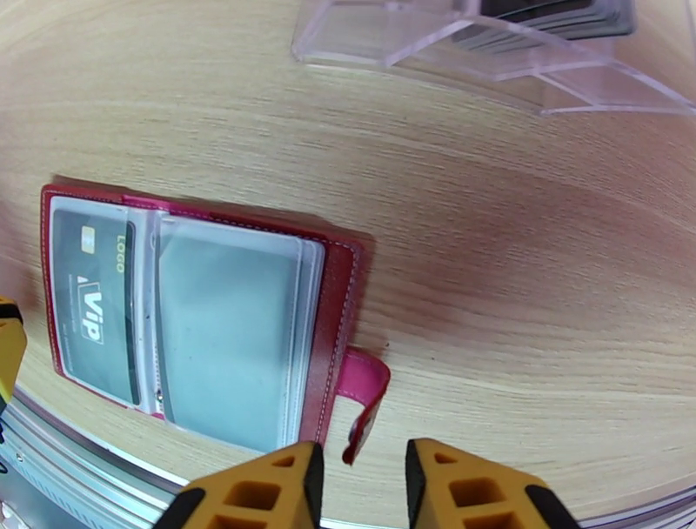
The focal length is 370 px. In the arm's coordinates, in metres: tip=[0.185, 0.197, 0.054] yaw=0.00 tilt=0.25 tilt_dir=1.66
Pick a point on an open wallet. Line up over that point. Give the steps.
Open wallet: pixel (339, 288)
Going straight down, the gripper lands at: (370, 372)
Offset right in the image ≈ -0.010 m
Offset up in the image ≈ 0.034 m
Image right, in the arm's axes = (cos(yaw), sin(yaw)) = (cos(0.00), sin(0.00)) = (1.000, 0.000)
Image up, in the arm's axes = (-sin(yaw), cos(yaw)) = (0.000, 1.000)
Move = offset right × image right + offset up × image up = -0.010 × (1.000, 0.000) + 0.034 × (0.000, 1.000) = (-0.010, 0.034) m
Goal = tip + move = (0.185, 0.197) + (-0.010, 0.034) = (0.175, 0.231) m
Distance to move = √((-0.010)² + 0.034²) = 0.035 m
Lined up to begin with (within 0.02 m)? 0.035 ≥ 0.02, so no
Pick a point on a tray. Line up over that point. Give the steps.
Tray: pixel (522, 70)
Going straight down, the gripper lands at: (370, 372)
Offset right in the image ≈ 0.057 m
Offset up in the image ≈ 0.115 m
Image right, in the arm's axes = (cos(yaw), sin(yaw)) = (cos(0.00), sin(0.00)) = (1.000, 0.000)
Image up, in the arm's axes = (-sin(yaw), cos(yaw)) = (0.000, 1.000)
Move = offset right × image right + offset up × image up = 0.057 × (1.000, 0.000) + 0.115 × (0.000, 1.000) = (0.057, 0.115) m
Goal = tip + move = (0.185, 0.197) + (0.057, 0.115) = (0.242, 0.312) m
Distance to move = √(0.057² + 0.115²) = 0.128 m
Lined up to begin with (within 0.02 m)? 0.128 ≥ 0.02, so no
